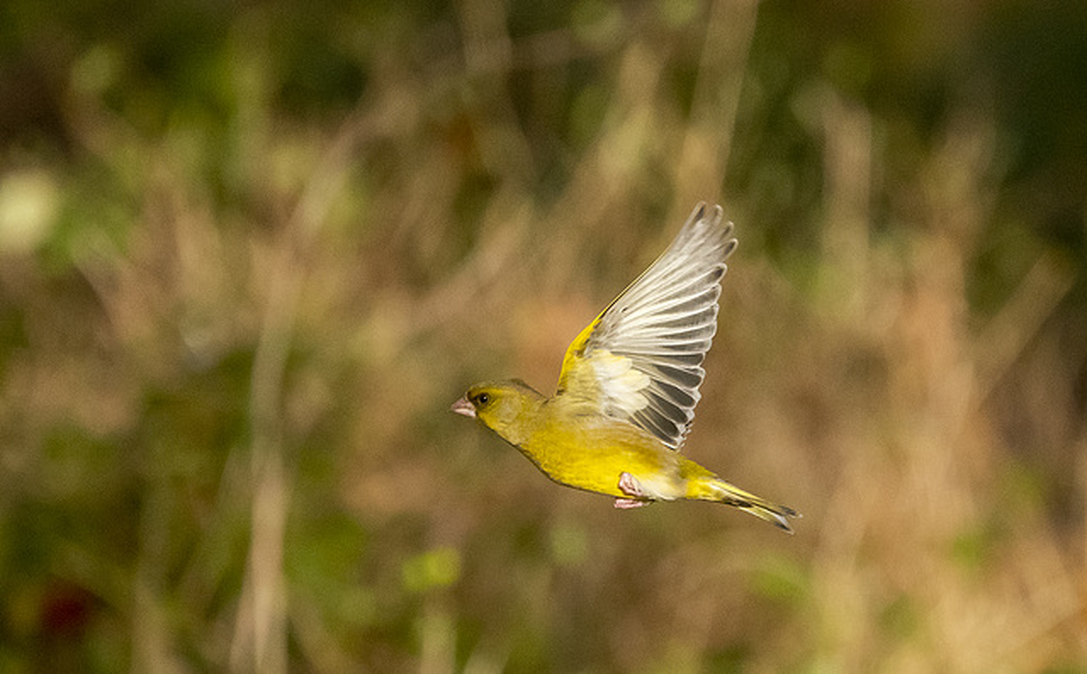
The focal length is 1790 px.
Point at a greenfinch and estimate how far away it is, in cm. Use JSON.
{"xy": [632, 387], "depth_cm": 75.3}
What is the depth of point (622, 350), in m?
0.737
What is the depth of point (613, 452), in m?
0.727
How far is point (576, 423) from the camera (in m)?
0.734
